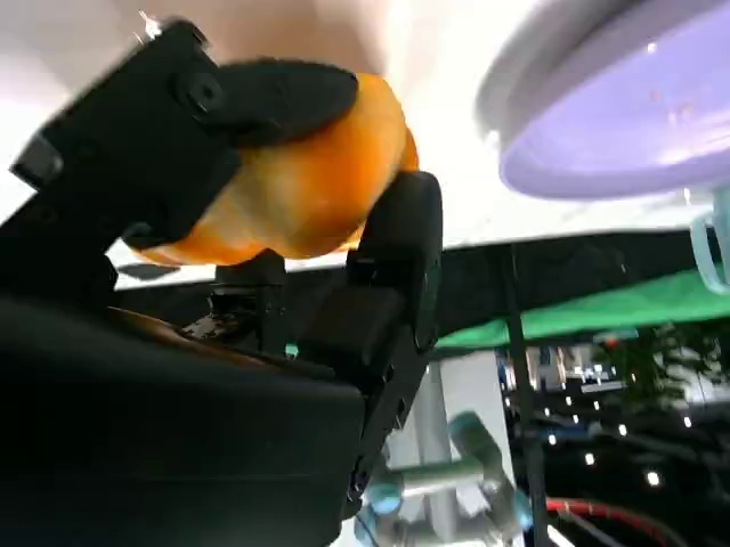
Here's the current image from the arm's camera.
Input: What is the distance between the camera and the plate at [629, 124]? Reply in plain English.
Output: The plate at [629, 124] has a depth from the camera of 8.8 inches.
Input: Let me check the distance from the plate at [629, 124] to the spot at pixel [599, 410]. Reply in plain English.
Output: A string stretched from the plate at [629, 124] to the spot at pixel [599, 410] would measure 189.3 inches.
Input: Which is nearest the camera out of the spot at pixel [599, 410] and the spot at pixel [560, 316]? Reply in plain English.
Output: Between the spot at pixel [599, 410] and the spot at pixel [560, 316], the one more in the foreground is the spot at pixel [560, 316].
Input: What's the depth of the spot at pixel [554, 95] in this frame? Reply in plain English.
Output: Relative to the camera, the spot at pixel [554, 95] sits at a depth of 6.3 inches.
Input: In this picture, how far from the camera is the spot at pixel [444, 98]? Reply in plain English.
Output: The distance between the camera and the spot at pixel [444, 98] comes out to 7.6 inches.
